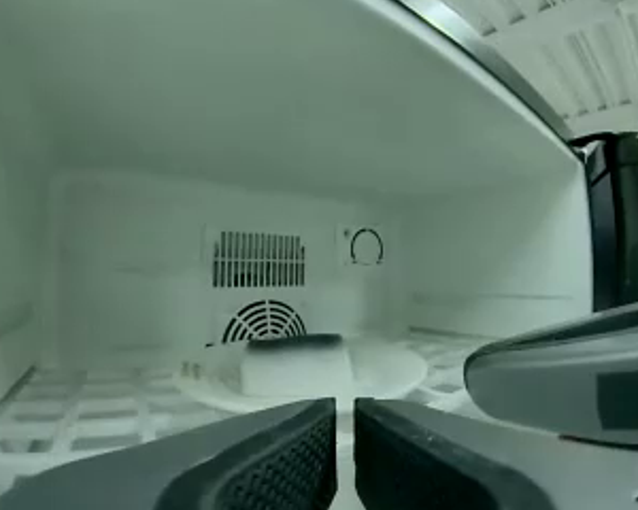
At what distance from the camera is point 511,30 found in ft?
7.196

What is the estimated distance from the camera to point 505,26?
2.229 metres

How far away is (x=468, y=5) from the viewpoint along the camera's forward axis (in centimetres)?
208.3

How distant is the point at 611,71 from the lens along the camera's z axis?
2458 millimetres

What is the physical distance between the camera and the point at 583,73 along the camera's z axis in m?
2.641

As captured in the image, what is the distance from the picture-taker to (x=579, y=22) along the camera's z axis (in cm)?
171.6

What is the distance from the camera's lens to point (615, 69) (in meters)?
2.410
